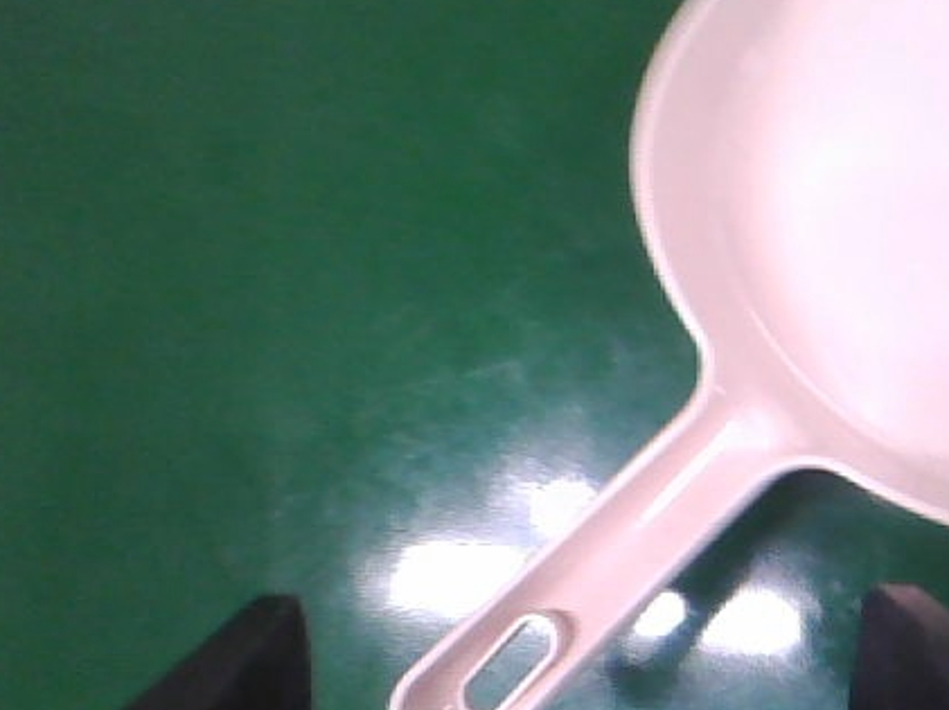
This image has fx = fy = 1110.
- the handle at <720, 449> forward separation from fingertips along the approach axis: 16 cm
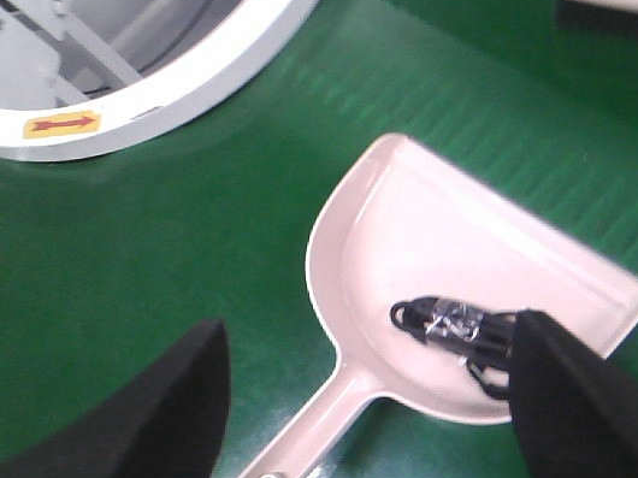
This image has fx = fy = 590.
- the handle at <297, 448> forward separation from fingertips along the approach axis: 18 cm
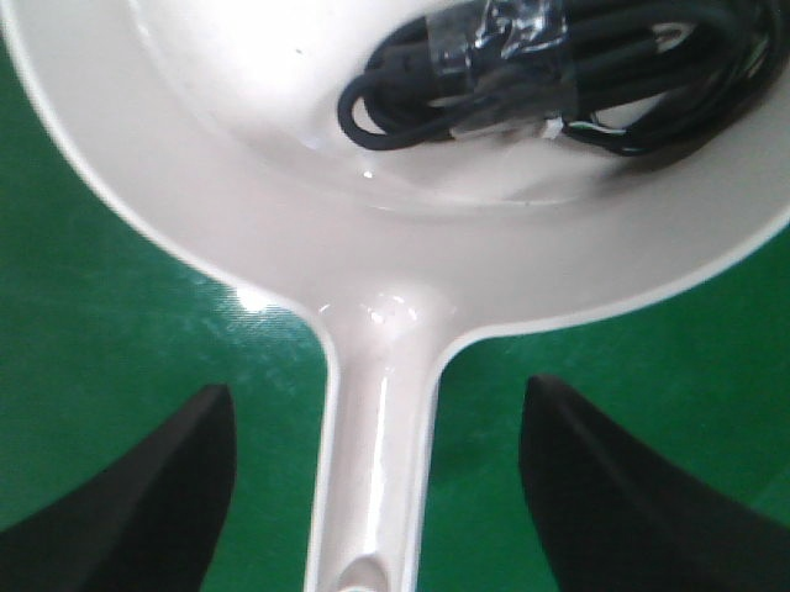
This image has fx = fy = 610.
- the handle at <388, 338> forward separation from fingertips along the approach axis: 4 cm
